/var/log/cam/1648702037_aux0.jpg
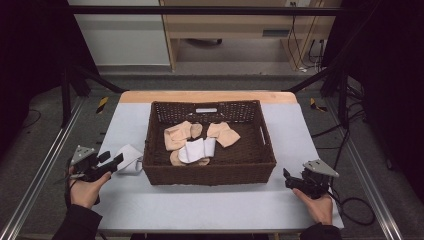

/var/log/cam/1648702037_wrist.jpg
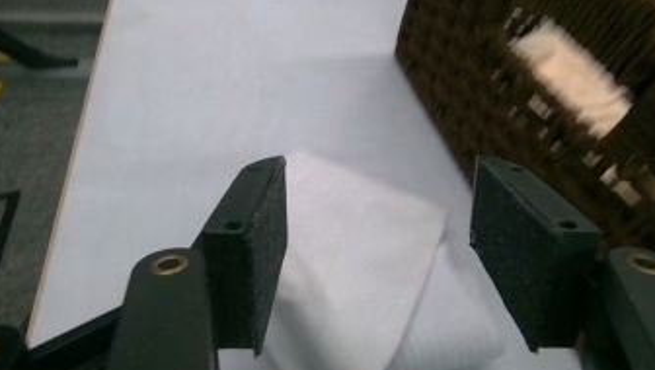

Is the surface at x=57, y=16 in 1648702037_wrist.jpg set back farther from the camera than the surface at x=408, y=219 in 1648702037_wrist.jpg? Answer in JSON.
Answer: {"answer": true}
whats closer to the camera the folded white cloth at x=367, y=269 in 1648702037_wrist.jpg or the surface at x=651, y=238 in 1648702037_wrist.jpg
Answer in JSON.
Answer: {"answer": "surface at x=651, y=238 in 1648702037_wrist.jpg"}
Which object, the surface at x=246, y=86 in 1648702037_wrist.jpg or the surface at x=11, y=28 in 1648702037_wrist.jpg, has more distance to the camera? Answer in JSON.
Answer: {"answer": "surface at x=11, y=28 in 1648702037_wrist.jpg"}
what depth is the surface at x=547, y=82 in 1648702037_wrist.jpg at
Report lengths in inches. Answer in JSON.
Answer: {"answer_in": 7.0}
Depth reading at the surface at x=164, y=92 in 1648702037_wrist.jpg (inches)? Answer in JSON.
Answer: {"answer_in": 10.0}
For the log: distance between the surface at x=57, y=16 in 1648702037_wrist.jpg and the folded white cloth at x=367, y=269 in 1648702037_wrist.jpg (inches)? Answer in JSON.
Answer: {"answer_in": 61.6}
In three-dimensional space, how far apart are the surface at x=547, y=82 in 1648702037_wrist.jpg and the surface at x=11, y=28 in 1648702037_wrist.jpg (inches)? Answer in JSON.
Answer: {"answer_in": 62.4}
